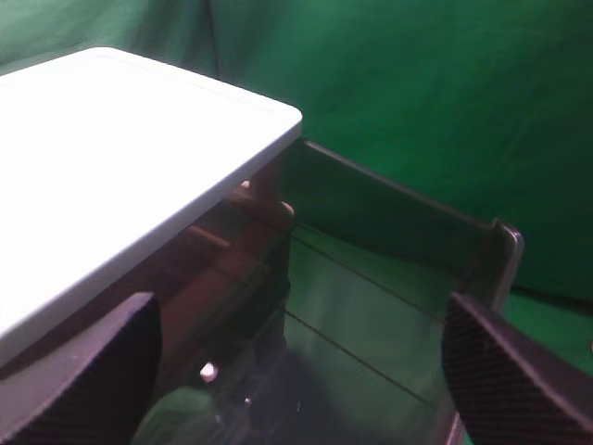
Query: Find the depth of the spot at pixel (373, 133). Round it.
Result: 58 cm.
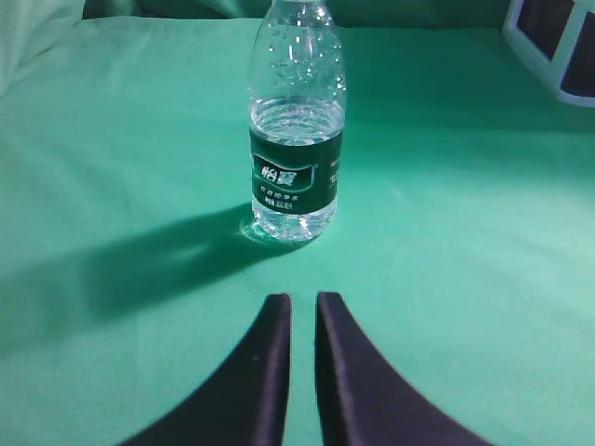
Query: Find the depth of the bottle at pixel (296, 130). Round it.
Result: 26 cm.
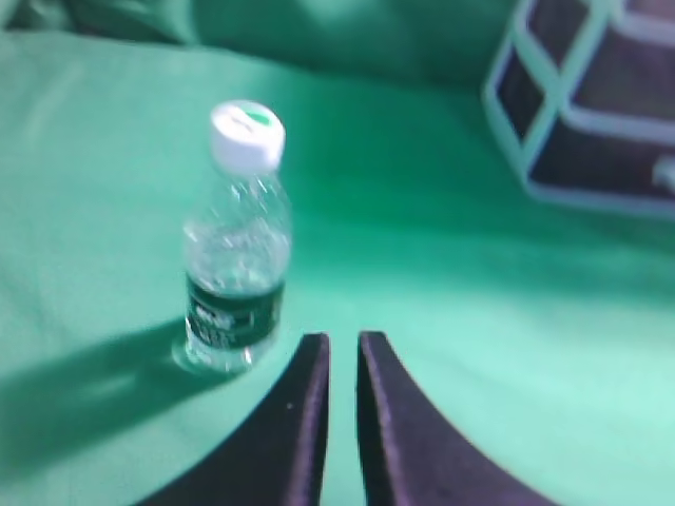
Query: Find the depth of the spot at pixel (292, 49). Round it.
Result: 68 cm.
